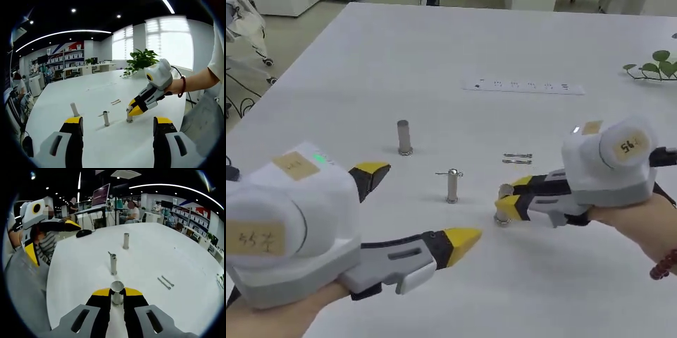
Compared with the pins at (105, 118), the surface at (172, 40) is farther from the lens by 130 centimeters.
Compared with the surface at (132, 135), the surface at (145, 115) is farther from the lens by 9 centimeters.
Compared with the surface at (125, 116), the surface at (70, 86) is farther from the lens by 33 centimeters.
Compared with the surface at (118, 117), the surface at (96, 71) is farther from the lens by 421 centimeters.
